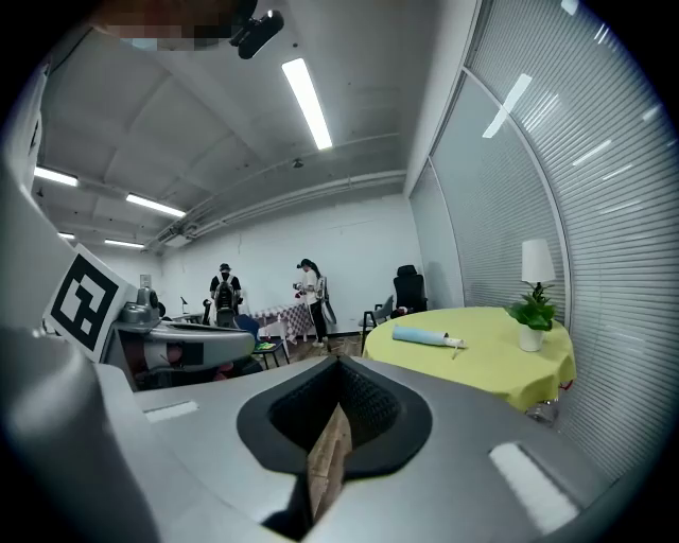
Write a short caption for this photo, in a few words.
Gripper's view of a room with people working

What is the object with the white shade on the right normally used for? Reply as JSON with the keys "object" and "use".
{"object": "lamp", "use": "giving light"}

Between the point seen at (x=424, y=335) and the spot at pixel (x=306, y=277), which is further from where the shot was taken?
spot at pixel (x=306, y=277)

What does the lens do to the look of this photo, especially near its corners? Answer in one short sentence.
The wide fisheye lens bends straight lines and leaves the corners dark.

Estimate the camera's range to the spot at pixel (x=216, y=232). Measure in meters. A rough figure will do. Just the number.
3.6

